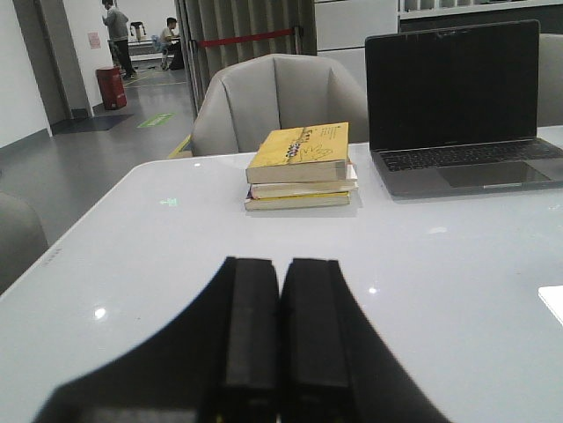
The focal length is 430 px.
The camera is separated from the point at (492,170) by 0.663 meters.
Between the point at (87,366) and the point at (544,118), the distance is 1.064 meters.
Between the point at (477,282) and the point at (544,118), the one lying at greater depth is the point at (544,118).
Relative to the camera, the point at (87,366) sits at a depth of 0.371 meters.
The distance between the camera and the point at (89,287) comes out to 0.487 meters.
